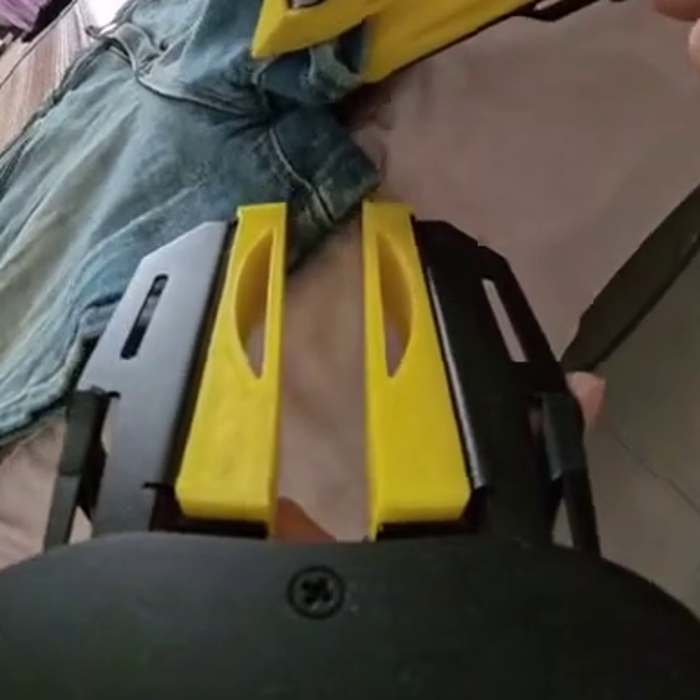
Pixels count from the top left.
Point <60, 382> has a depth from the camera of 37.0 cm.
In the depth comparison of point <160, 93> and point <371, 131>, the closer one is point <371, 131>.
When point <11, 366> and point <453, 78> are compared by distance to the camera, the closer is point <453, 78>.
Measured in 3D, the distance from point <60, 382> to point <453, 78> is 36.9 cm.
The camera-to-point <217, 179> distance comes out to 36.4 cm.
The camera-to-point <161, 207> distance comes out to 38.8 cm.
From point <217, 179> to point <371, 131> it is 12.6 cm.
